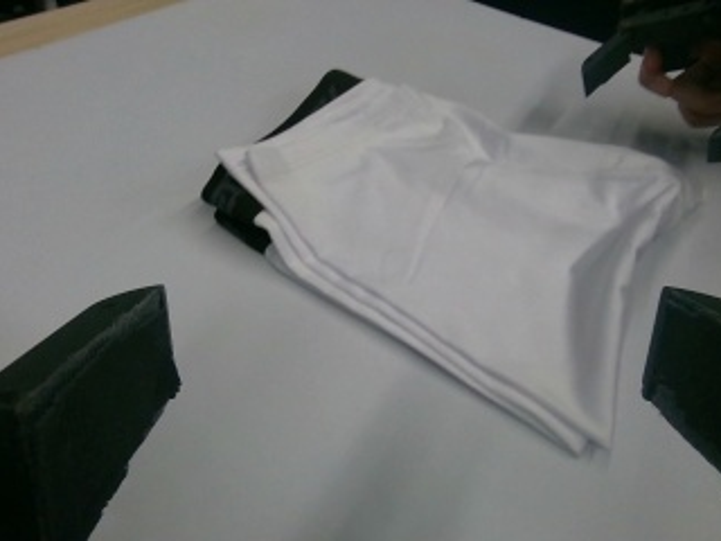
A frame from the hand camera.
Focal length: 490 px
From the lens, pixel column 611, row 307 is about 23.8 centimeters away.
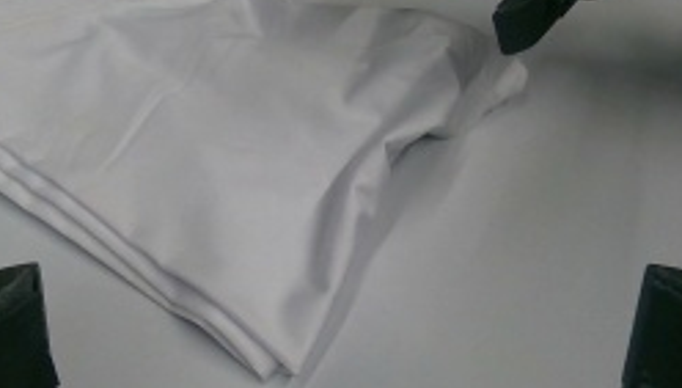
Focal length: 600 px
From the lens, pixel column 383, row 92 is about 28.6 centimeters away.
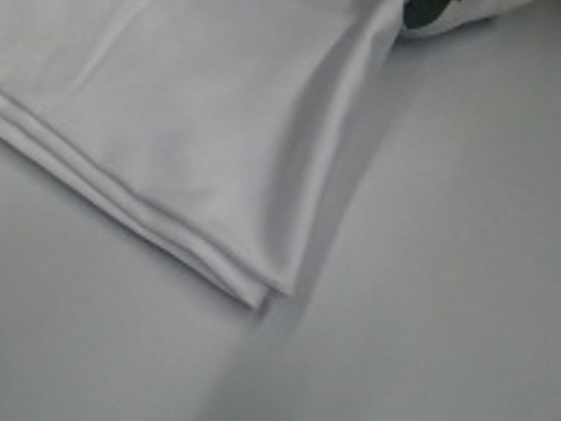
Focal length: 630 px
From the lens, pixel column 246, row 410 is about 18.2 centimeters away.
